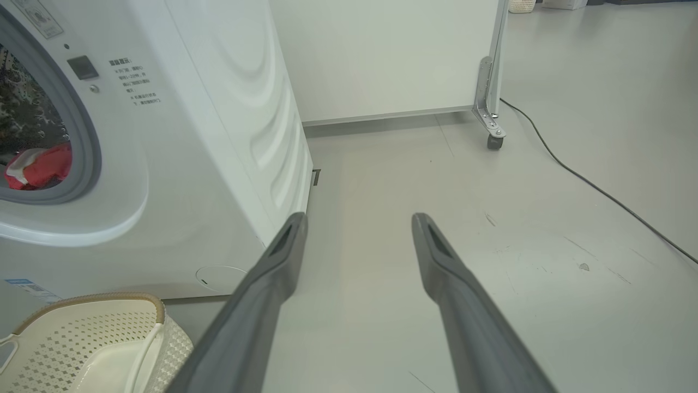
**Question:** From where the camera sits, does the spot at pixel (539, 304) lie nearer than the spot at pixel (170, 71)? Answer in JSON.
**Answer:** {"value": false}

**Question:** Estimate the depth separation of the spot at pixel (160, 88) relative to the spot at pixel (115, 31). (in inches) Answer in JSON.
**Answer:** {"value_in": 1.3}

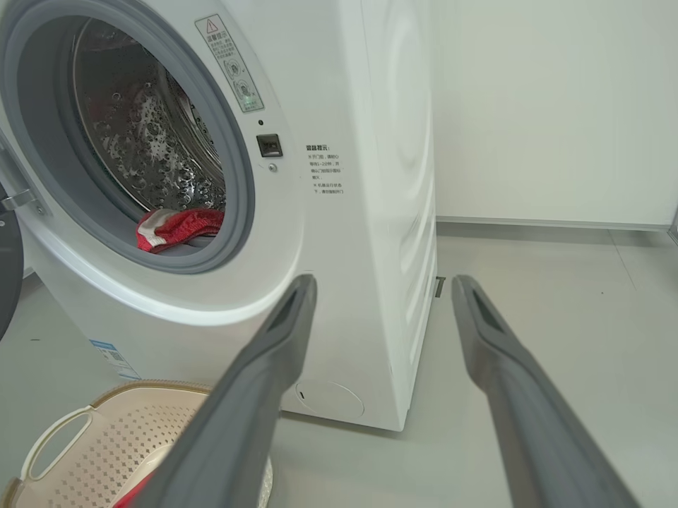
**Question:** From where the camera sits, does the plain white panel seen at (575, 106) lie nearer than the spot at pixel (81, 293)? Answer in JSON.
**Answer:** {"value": false}

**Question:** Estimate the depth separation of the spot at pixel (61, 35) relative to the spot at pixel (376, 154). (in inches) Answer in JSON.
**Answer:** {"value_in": 2.7}

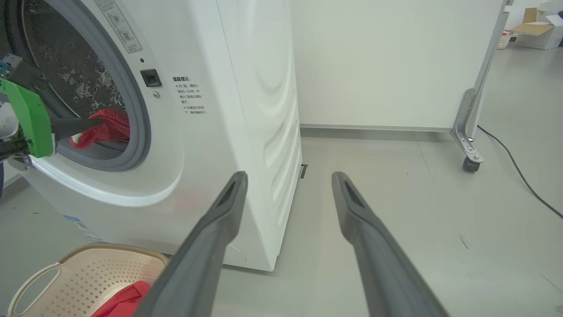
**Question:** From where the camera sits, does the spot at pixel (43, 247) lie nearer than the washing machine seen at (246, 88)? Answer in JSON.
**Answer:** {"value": false}

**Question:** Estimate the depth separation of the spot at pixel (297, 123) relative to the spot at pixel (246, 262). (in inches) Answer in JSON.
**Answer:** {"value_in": 9.3}

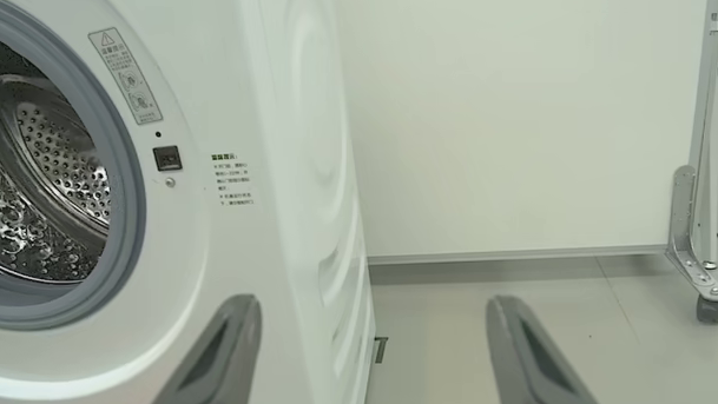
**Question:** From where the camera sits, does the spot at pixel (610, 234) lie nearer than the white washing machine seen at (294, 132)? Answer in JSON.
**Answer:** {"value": false}

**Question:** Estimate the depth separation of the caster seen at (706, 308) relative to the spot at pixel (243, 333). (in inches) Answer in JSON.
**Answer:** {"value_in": 33.3}

